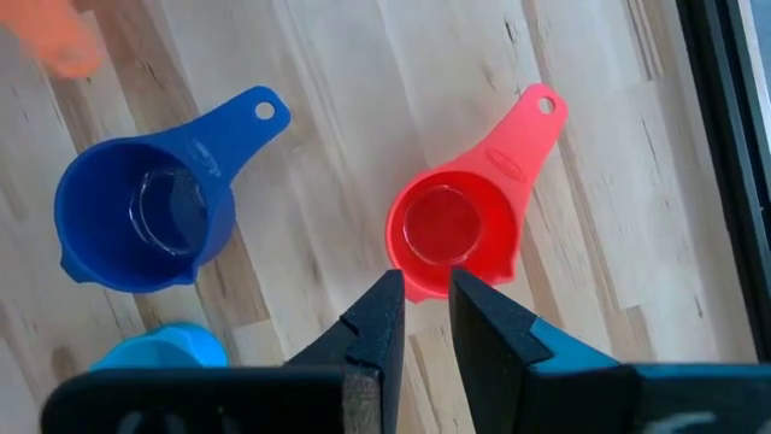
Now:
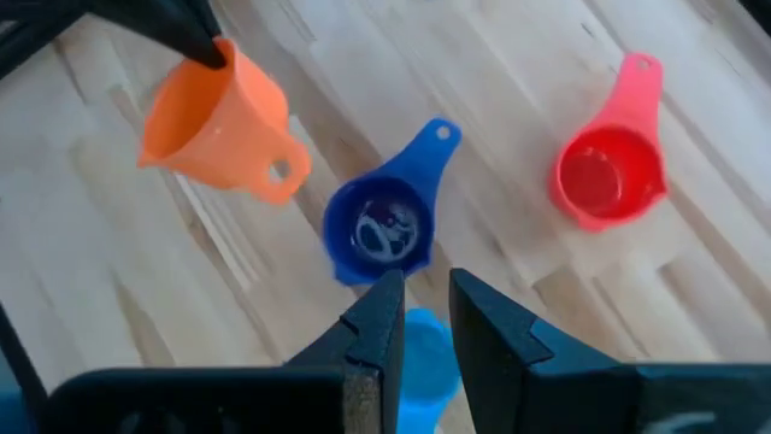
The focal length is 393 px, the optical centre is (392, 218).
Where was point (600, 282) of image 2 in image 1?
[418, 342]
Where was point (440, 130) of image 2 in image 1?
[260, 106]
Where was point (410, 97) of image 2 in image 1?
[258, 41]
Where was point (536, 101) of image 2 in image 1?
[416, 104]
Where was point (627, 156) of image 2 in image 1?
[491, 211]
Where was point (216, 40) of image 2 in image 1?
out of view
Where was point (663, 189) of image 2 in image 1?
[509, 273]
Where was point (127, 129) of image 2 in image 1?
out of view
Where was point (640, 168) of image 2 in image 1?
[498, 232]
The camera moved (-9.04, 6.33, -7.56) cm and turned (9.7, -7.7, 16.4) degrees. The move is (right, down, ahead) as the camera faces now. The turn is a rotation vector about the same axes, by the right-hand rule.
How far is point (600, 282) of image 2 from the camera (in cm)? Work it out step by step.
In image 1: (418, 342)
Lens distortion: small
Corrected for the turn = (418, 342) rotated by (-9.7, 7.7, -16.4) degrees = (523, 402)
Shift in y = 402 - 282 = 120 px
Pixels from centre = 402 - 218 = 184 px
Depth = (focal length × move down - pixels from centre × move ahead) / shift = (393 × 6.33 - 184 × (-7.56)) / 120 = (2487.69 - (-1391.04)) / 120 = 3878.73 / 120 = 32.3 cm
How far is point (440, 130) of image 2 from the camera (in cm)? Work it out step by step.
In image 1: (260, 106)
Lens distortion: small
Corrected for the turn = (260, 106) rotated by (-9.7, 7.7, -16.4) degrees = (303, 209)
Shift in x = 303 - 440 = -137 px
Pixels from centre = 303 - 392 = -89 px
Depth = (focal length × move right - pixels from centre × move ahead) / shift = (393 × (-9.04) - (-89) × (-7.56)) / (-137) = (-3552.72 - 672.84) / (-137) = -4225.56 / (-137) = 30.8 cm
